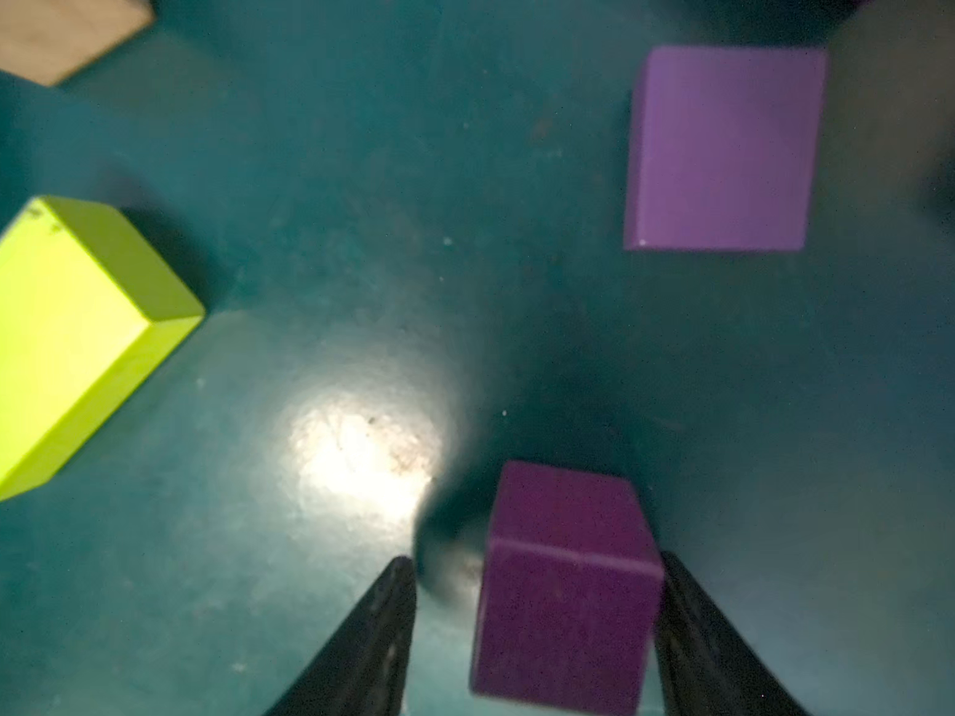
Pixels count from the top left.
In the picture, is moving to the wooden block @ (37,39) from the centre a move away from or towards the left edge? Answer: Towards.
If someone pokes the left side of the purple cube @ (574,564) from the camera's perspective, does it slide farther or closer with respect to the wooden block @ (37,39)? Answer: Farther.
